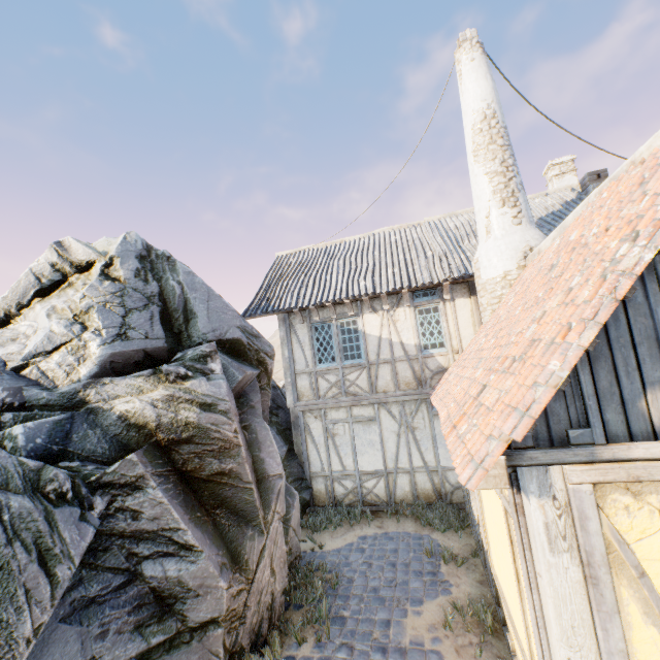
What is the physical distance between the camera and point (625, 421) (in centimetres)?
245

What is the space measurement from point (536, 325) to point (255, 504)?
4.74 m

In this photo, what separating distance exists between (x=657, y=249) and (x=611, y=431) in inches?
52.2

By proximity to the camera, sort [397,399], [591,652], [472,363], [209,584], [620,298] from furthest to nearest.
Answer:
1. [397,399]
2. [472,363]
3. [209,584]
4. [591,652]
5. [620,298]

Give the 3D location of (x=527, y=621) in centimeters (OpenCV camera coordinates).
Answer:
(186, 274, 311)

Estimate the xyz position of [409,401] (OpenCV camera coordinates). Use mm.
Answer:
(2170, 1946, 8961)

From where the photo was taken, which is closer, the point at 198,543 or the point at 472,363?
the point at 198,543

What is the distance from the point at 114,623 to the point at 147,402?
2.53m

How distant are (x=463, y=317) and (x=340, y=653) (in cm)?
727

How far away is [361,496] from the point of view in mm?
9047

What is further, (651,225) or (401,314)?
(401,314)

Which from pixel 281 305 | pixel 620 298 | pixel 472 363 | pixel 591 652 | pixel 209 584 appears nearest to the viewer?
pixel 620 298

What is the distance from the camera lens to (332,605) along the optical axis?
5.57 m

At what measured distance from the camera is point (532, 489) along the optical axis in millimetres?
2547

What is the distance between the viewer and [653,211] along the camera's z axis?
2.31 m

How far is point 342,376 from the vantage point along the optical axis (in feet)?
31.0

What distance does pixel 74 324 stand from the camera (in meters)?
5.07

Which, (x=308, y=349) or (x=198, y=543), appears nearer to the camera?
(x=198, y=543)

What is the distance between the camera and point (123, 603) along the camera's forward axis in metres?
3.93

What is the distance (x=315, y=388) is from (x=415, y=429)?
9.84 feet

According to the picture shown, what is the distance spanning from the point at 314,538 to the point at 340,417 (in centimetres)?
302

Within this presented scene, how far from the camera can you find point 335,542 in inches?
298

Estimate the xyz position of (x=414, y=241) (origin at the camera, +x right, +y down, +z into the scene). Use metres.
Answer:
(2.79, -2.93, 10.96)
